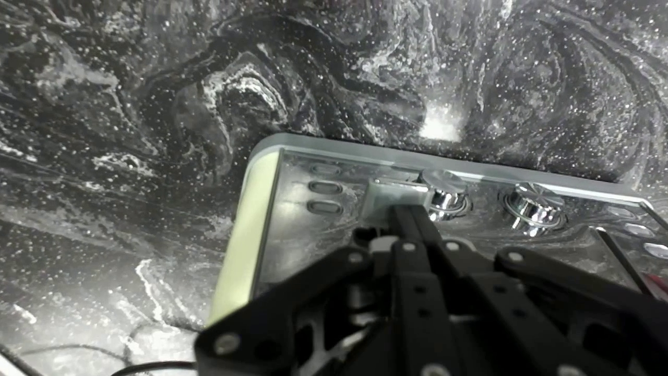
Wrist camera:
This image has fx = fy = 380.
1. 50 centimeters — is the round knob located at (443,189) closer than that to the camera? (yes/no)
Yes
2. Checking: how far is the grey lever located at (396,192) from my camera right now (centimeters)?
16.6 centimeters
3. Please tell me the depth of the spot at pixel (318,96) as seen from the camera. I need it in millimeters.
237 millimeters
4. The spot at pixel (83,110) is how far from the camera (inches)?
9.3 inches
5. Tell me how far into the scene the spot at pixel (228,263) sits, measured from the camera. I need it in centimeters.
15.9 centimeters
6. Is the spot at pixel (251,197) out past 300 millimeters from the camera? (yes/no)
No
